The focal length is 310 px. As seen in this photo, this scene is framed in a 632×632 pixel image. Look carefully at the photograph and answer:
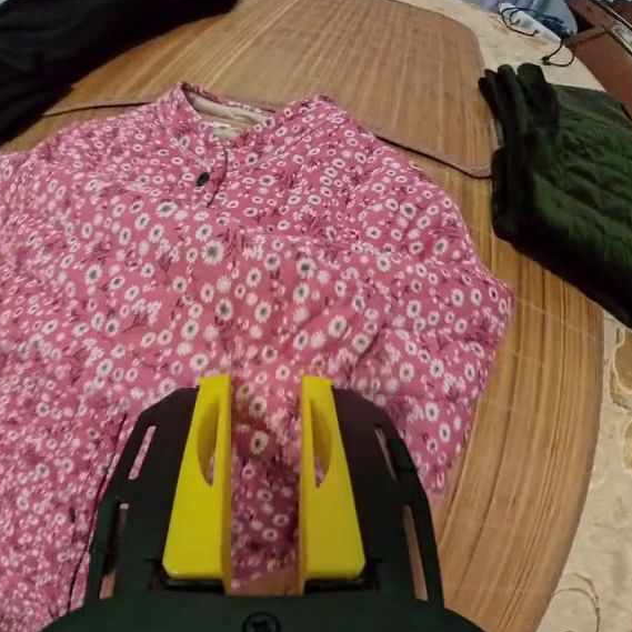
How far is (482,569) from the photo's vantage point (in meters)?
0.270

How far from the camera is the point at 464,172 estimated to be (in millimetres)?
432

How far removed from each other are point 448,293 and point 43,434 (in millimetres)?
418

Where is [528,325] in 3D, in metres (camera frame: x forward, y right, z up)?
(0.372, 0.282, 0.002)

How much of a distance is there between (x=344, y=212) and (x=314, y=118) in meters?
0.129

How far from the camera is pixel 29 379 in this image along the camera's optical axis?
241 millimetres

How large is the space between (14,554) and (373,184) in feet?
1.930

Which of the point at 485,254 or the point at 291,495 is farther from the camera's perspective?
the point at 485,254

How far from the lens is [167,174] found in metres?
0.336

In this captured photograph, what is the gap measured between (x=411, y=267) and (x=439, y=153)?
28.5 cm

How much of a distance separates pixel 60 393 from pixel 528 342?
21.82 inches

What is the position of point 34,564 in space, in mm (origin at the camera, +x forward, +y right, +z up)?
(172, -312, -258)

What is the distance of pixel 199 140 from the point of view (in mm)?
351

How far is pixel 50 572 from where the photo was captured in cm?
17.2

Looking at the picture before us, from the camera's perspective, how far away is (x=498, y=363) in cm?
35.0

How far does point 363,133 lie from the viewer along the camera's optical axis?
0.341m

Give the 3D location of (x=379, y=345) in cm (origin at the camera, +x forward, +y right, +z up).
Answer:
(24.4, 5.0, -2.2)

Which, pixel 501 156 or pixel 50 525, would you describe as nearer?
pixel 50 525

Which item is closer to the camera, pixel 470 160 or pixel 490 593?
pixel 490 593

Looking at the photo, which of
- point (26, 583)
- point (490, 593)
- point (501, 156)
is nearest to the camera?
point (26, 583)

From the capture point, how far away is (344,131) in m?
0.341

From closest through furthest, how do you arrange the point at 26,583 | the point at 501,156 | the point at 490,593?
the point at 26,583 → the point at 490,593 → the point at 501,156

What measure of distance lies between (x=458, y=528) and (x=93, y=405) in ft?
1.384
